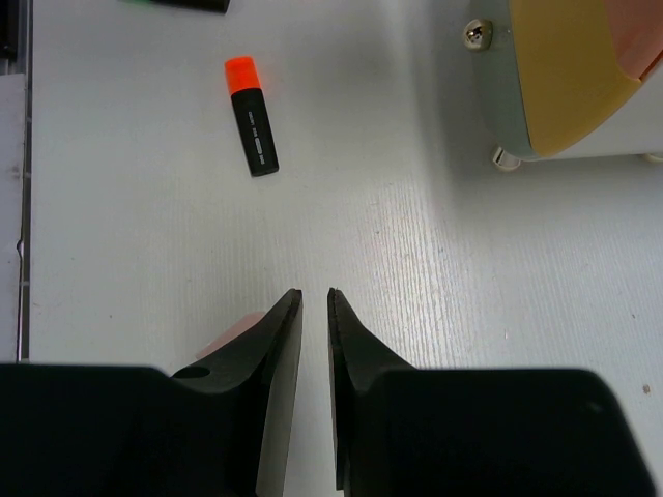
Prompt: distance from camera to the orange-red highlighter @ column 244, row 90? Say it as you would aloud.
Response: Thirty-four centimetres

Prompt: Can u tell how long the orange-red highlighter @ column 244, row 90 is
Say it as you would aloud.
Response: Ten centimetres

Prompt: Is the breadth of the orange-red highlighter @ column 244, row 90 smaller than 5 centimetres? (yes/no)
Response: Yes

